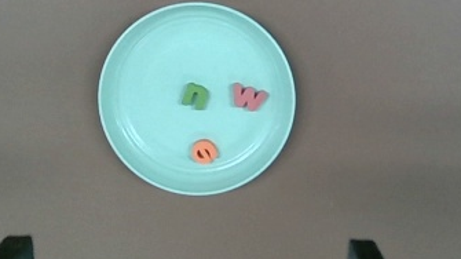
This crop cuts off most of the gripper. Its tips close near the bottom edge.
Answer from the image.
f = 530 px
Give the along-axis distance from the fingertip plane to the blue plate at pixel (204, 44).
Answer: 39.0 cm
